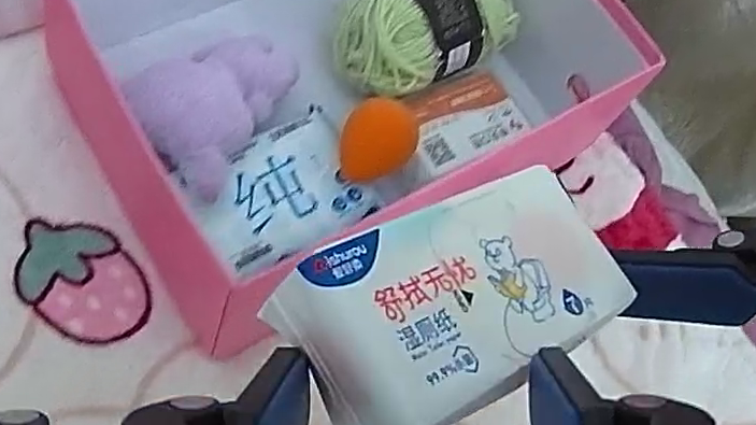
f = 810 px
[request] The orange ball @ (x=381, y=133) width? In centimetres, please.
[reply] Close to 4.2 centimetres.
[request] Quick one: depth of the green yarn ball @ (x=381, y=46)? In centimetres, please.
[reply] It's about 44.1 centimetres away.
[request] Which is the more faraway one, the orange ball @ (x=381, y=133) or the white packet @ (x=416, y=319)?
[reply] My answer is the orange ball.
